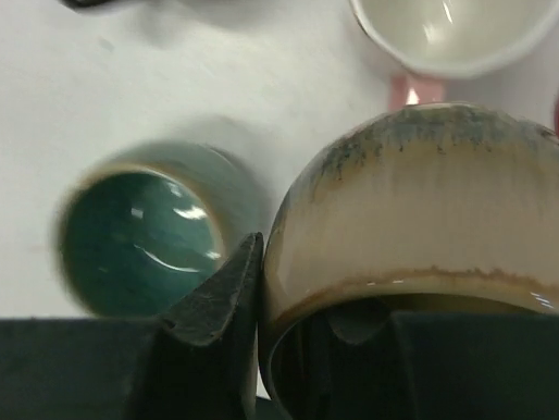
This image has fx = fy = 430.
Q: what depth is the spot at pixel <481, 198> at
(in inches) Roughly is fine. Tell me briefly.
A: Depth: 3 inches.
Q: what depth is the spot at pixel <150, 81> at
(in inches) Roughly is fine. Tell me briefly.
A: Depth: 11 inches.
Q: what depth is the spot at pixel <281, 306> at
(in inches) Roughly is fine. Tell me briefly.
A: Depth: 4 inches.
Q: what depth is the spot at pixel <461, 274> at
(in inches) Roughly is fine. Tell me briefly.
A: Depth: 3 inches.
